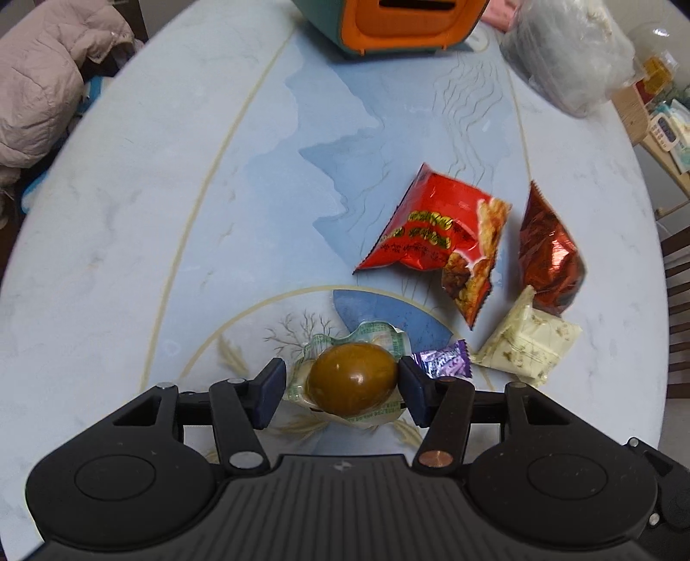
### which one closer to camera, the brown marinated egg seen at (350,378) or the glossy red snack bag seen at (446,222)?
the brown marinated egg

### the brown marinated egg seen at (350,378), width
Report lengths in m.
approx. 0.04 metres

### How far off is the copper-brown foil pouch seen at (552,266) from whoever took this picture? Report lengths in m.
approx. 0.20 metres

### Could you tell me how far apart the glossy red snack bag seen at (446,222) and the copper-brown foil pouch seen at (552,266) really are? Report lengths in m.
approx. 0.09 metres

